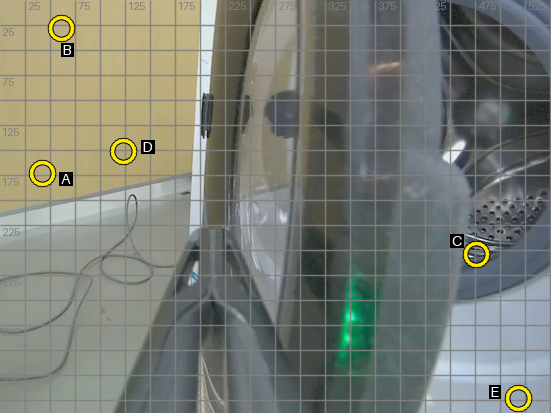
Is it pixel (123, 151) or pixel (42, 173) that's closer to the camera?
pixel (42, 173)
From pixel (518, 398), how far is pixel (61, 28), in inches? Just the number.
43
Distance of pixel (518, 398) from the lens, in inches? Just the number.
15
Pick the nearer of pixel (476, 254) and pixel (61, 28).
pixel (476, 254)
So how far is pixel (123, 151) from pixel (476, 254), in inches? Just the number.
40
